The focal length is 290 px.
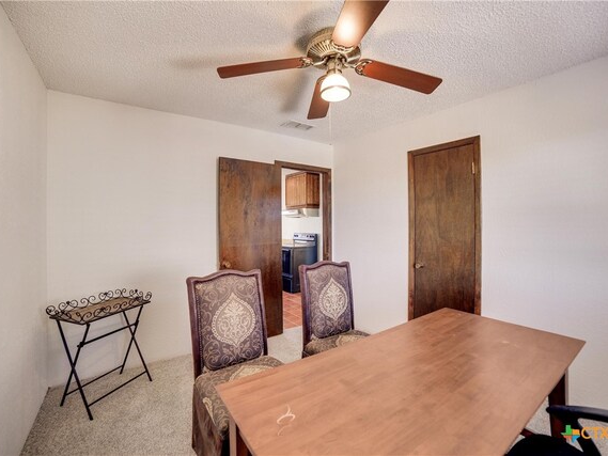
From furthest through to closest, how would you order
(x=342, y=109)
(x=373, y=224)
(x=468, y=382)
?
(x=373, y=224) → (x=342, y=109) → (x=468, y=382)

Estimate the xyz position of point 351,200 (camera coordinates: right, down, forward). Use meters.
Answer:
(0.63, -0.37, 3.80)

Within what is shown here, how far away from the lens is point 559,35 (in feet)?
5.48

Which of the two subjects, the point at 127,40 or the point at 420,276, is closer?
the point at 127,40

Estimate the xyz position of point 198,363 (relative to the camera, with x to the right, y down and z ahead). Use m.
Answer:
(-0.61, 0.79, 1.67)

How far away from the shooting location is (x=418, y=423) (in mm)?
882

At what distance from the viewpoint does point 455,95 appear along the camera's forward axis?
8.16 feet

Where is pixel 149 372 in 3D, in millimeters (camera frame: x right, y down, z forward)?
(-1356, 1266, 2547)

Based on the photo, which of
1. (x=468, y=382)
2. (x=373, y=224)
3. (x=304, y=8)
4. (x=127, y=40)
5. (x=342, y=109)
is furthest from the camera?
(x=373, y=224)

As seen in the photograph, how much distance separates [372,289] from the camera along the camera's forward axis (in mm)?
3513

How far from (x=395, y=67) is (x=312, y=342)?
71.0 inches

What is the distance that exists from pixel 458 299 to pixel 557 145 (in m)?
1.49

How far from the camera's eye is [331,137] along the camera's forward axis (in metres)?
3.72

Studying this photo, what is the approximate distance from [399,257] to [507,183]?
50.3 inches

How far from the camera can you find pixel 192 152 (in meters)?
3.02

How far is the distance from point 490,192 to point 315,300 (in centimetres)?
180

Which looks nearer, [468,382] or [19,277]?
[468,382]

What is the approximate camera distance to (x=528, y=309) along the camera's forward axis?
2.24m

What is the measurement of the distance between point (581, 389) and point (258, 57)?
127 inches

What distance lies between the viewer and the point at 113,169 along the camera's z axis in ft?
8.62

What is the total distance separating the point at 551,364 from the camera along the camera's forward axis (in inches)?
48.6

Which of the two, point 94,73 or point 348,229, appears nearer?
point 94,73

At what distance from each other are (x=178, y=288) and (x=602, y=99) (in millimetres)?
3749
